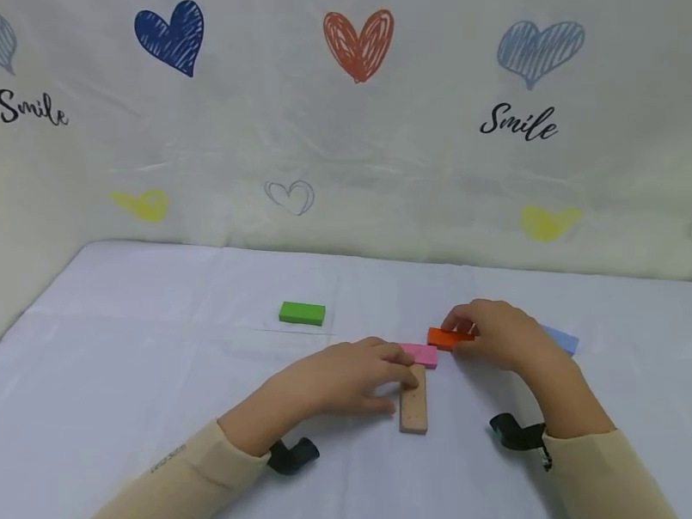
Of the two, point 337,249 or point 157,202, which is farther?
point 337,249

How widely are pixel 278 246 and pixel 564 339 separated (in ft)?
1.530

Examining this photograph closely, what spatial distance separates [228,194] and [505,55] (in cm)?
42.8

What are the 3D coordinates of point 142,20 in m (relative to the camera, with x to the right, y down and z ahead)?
(-0.226, -0.295, 0.457)

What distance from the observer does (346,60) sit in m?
0.460

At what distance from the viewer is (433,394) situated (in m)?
0.478

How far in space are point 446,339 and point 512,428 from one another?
5.63 inches

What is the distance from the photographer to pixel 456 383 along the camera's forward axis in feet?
1.602

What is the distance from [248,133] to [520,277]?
1.540 ft

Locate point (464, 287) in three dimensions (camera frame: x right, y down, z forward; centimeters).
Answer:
(18.2, 4.7, 61.6)

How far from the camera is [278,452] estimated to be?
15.38 inches

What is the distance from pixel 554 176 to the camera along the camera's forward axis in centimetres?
51.3

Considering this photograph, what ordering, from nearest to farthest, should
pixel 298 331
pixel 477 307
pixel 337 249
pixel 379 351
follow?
1. pixel 379 351
2. pixel 477 307
3. pixel 298 331
4. pixel 337 249

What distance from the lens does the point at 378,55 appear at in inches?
17.81

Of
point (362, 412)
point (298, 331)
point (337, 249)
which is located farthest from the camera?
point (337, 249)

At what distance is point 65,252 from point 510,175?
692mm

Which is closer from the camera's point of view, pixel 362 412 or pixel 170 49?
pixel 362 412

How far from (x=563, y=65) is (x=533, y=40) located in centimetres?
4.4

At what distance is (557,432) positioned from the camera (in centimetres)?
36.7

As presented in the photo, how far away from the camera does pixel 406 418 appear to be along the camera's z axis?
44.7cm

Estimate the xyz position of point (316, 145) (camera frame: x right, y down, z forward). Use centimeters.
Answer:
(-3.9, -17.1, 55.3)

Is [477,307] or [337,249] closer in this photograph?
[477,307]

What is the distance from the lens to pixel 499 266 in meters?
0.646
